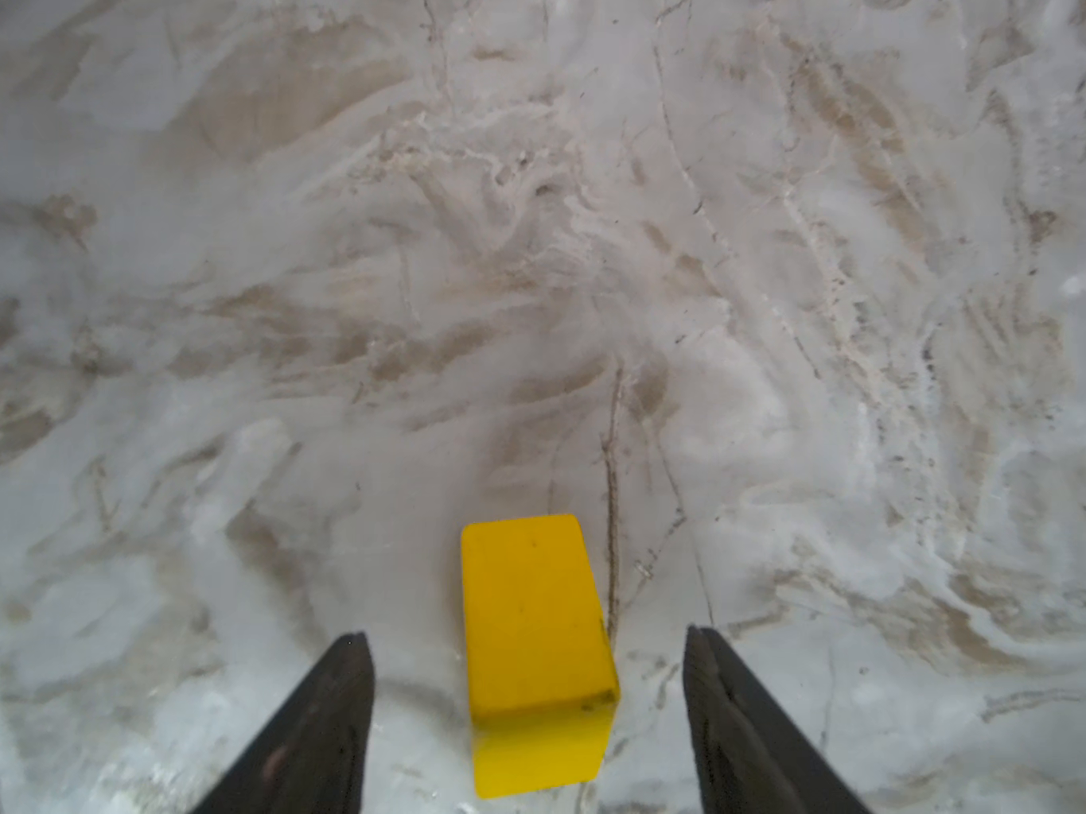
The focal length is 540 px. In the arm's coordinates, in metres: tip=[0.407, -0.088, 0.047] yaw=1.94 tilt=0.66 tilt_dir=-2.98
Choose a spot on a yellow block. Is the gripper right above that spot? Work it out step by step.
Yellow block: pixel (545, 692)
Spot straight below the gripper: (521, 653)
Error right in the picture ≈ 0.004 m
Error up in the picture ≈ -0.006 m
Picture right, in the arm's axes = (cos(yaw), sin(yaw)) = (cos(1.94), sin(1.94)) = (-0.361, 0.933)
Picture up, in the arm's axes = (-sin(yaw), cos(yaw)) = (-0.933, -0.361)
Move = error right · picture right + error up · picture up = 0.004 · (-0.361, 0.933) + (-0.006) · (-0.933, -0.361) = (0.004, 0.006) m
Target = tip + move = (0.407, -0.088) + (0.004, 0.006) = (0.411, -0.082) m
Length of the move = √(0.004² + 0.006²) = 0.007 m
Lined up (within 0.02 m)? 0.007 < 0.02, so yes
